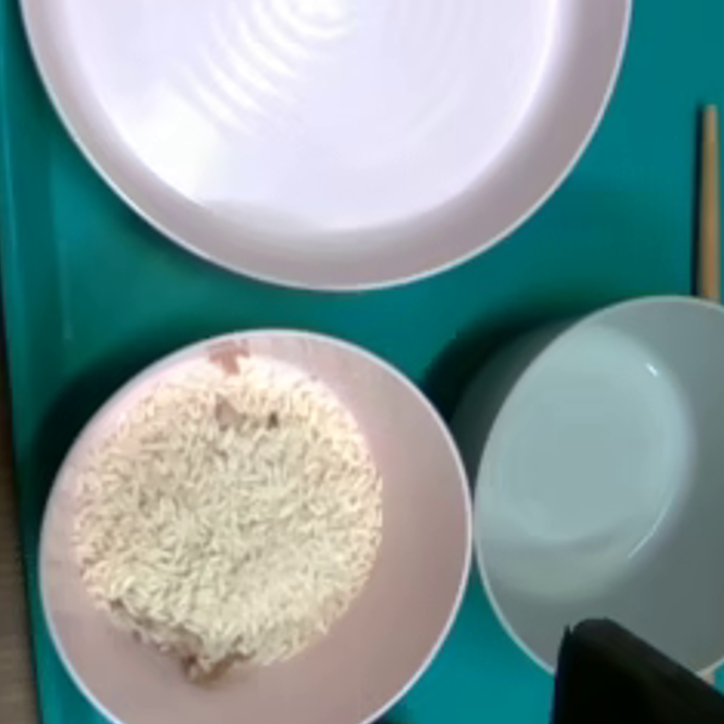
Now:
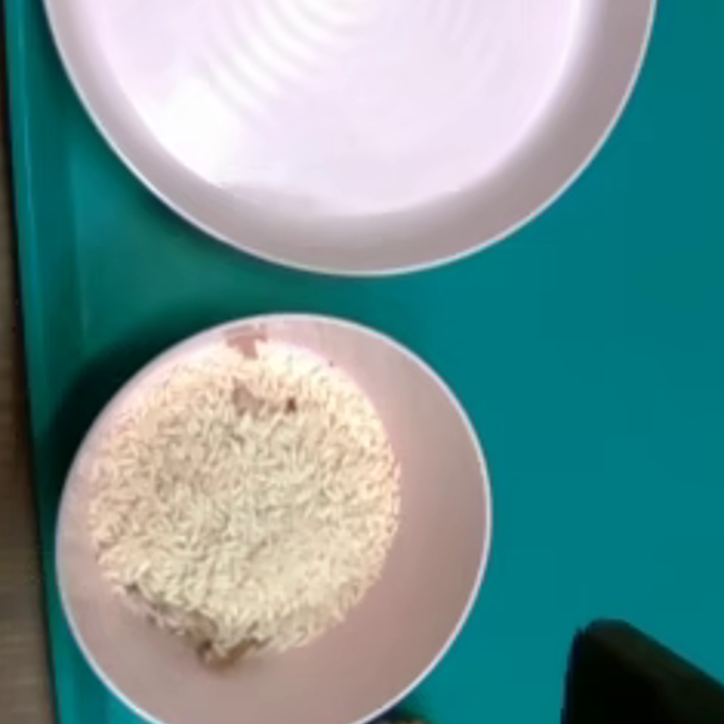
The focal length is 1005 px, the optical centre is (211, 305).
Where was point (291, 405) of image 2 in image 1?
[273, 419]
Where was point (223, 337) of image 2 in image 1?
[205, 353]
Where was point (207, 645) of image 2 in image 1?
[192, 660]
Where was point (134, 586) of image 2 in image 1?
[118, 602]
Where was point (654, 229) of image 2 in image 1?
[632, 241]
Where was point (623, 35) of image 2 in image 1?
[598, 50]
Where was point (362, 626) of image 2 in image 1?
[345, 639]
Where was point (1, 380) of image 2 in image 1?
out of view
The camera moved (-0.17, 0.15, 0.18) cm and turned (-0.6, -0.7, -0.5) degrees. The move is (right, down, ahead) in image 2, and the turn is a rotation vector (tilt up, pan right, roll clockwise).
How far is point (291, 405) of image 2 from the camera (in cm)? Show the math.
Match in image 1: (273, 419)
Lens distortion: small
With the camera's turn undone = (273, 419) rotated by (0.6, 0.7, 0.5) degrees = (284, 409)
Shift in x = 284 − 291 = -7 px, too small to triangulate
Depth ≈ 30.1 cm
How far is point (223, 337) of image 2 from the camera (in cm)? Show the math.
Match in image 1: (205, 353)
Lens distortion: small
With the camera's turn undone = (205, 353) rotated by (0.6, 0.7, 0.5) degrees = (217, 342)
Shift in x = 217 − 223 = -6 px, too small to triangulate
Depth ≈ 28.5 cm
